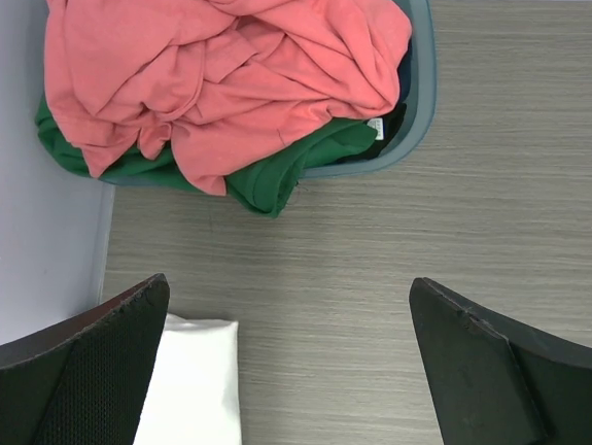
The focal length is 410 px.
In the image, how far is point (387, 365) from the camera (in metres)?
0.406

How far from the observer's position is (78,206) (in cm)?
43.1

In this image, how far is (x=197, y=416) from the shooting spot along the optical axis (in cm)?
39.7

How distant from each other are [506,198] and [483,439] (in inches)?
15.24

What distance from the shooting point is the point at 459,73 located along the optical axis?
45.5 centimetres

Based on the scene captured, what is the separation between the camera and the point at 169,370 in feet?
1.307

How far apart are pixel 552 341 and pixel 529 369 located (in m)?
0.014

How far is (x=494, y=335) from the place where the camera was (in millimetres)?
88

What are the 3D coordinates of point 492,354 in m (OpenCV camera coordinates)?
(0.044, 0.030, 0.088)

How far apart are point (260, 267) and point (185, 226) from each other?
0.096 metres

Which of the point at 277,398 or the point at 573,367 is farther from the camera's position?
the point at 277,398

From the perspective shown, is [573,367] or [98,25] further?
[98,25]

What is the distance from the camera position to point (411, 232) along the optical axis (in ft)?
1.406

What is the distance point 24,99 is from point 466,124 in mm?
433

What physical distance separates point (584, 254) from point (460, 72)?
237 mm

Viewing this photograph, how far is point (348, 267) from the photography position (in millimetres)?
427

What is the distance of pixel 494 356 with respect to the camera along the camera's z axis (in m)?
0.087

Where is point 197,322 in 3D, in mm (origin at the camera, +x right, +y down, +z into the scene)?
(-103, 104, 418)

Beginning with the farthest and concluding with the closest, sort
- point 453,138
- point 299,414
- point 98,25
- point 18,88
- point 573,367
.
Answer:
point 453,138 > point 299,414 > point 18,88 > point 98,25 > point 573,367

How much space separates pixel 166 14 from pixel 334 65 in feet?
0.461

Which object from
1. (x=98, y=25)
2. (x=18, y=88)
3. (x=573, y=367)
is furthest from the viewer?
(x=18, y=88)

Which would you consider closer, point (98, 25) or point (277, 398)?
point (98, 25)

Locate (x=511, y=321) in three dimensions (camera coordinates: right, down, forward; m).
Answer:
(0.053, 0.025, 0.098)
